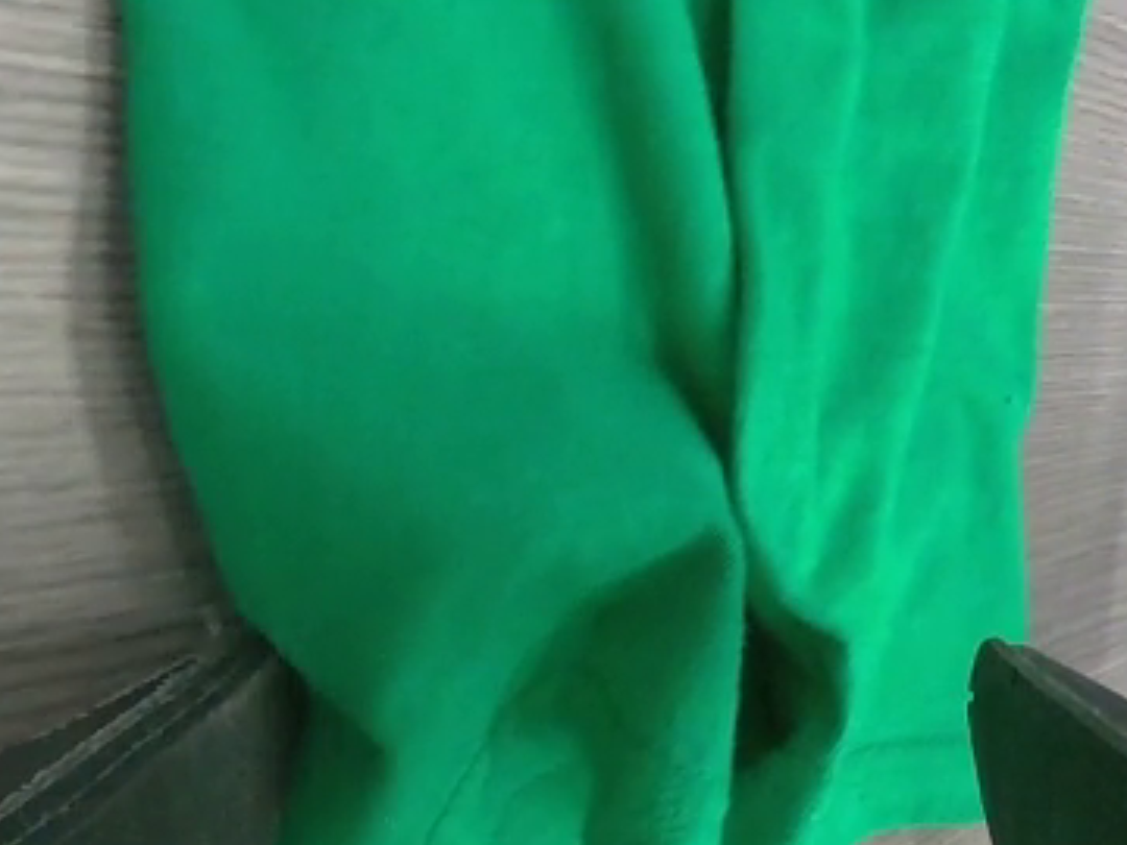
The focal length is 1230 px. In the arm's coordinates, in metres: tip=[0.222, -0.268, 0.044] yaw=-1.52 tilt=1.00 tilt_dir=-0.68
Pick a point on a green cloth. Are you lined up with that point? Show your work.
Green cloth: pixel (596, 111)
Spot straight below the gripper: (562, 655)
Offset right in the picture ~ 0.020 m
Offset up in the picture ~ 0.069 m
Picture right, in the arm's axes = (cos(yaw), sin(yaw)) = (cos(-1.52), sin(-1.52)) = (0.051, -0.999)
Picture up, in the arm's axes = (-sin(yaw), cos(yaw)) = (0.999, 0.051)
Move = offset right * picture right + offset up * picture up = 0.020 * (0.051, -0.999) + 0.069 * (0.999, 0.051) = (0.070, -0.016) m
New position = tip + move = (0.222, -0.268) + (0.070, -0.016) = (0.292, -0.284) m
Distance to move = sqrt(0.070**2 + (-0.016)**2) = 0.072 m
Lined up (within 0.02 m)? 0.072 >= 0.02, so no
